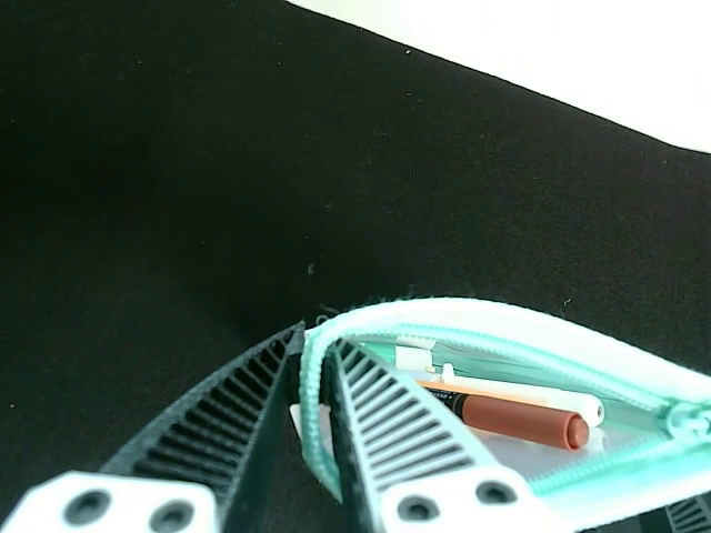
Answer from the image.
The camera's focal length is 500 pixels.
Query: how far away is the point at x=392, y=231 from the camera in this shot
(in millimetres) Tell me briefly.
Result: It's 303 millimetres away.
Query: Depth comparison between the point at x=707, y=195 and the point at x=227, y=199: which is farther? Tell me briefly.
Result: The point at x=707, y=195 lies farther out.
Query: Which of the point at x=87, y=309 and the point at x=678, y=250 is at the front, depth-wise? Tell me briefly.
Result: The closer one is the point at x=87, y=309.
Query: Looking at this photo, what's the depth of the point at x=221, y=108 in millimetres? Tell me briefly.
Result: Around 293 millimetres.
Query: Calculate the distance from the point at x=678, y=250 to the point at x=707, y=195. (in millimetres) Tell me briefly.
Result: About 52 millimetres apart.
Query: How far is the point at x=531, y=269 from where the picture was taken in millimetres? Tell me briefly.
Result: Approximately 319 millimetres.
